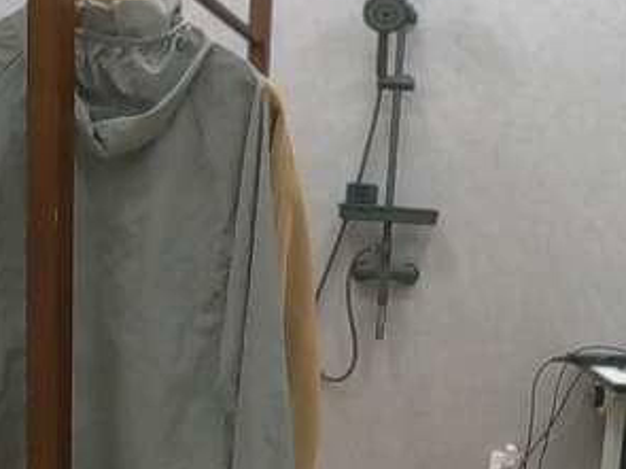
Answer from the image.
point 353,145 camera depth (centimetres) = 248
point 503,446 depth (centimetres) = 240
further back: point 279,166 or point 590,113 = point 590,113
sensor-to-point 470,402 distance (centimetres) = 242
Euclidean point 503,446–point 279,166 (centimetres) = 166
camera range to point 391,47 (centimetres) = 245
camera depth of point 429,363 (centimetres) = 244
